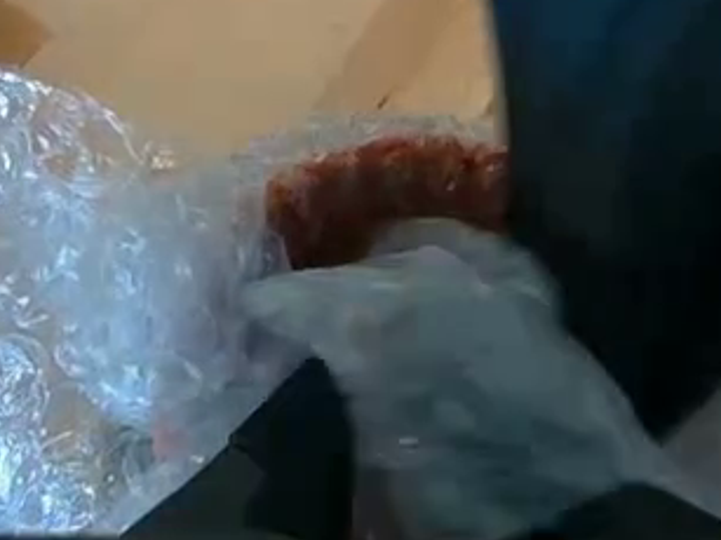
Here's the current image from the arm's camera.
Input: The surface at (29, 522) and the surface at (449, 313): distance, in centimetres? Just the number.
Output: 7.0
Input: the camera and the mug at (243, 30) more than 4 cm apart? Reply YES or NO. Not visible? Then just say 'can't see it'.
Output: can't see it
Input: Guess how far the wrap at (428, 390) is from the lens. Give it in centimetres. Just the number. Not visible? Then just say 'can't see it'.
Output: 9.0
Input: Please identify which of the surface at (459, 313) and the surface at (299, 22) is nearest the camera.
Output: surface at (459, 313)
